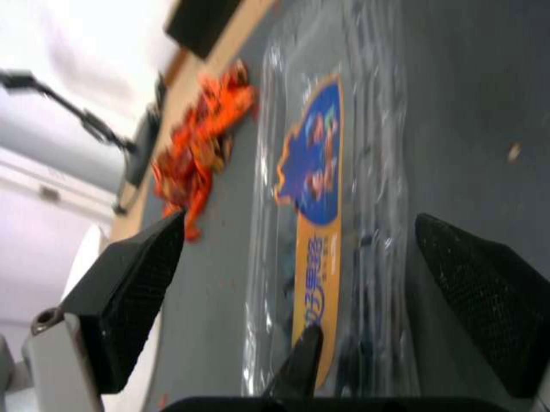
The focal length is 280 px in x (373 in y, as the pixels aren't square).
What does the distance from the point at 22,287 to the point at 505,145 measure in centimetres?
118.4

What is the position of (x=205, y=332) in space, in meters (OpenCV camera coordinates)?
(-0.071, 0.091, 0.277)

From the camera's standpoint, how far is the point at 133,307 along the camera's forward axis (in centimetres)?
7.9

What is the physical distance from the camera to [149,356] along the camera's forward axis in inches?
13.26

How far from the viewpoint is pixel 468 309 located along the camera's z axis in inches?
3.53

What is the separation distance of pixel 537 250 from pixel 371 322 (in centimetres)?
7.1

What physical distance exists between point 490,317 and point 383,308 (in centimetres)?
6.5

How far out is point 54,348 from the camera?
60 millimetres

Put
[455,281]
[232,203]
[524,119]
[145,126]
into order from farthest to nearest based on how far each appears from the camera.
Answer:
[145,126] → [232,203] → [524,119] → [455,281]

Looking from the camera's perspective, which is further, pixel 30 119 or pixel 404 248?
pixel 30 119

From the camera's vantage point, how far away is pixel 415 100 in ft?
0.539

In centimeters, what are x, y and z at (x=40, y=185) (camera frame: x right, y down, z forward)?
(-65.0, -5.4, 76.2)

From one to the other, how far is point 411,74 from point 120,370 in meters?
0.184

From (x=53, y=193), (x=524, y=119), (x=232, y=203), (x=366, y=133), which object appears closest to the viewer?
(x=524, y=119)

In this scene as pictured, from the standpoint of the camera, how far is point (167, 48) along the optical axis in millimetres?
628

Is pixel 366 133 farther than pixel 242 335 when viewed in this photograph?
No

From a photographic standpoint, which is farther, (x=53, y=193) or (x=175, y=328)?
(x=53, y=193)

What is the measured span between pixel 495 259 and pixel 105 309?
108 millimetres

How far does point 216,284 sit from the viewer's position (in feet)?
0.926

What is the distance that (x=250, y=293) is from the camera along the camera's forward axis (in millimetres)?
233

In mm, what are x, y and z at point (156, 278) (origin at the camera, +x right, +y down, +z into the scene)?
(-40, 17, 93)

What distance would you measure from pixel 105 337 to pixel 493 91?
0.175 m

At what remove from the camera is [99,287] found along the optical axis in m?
0.074
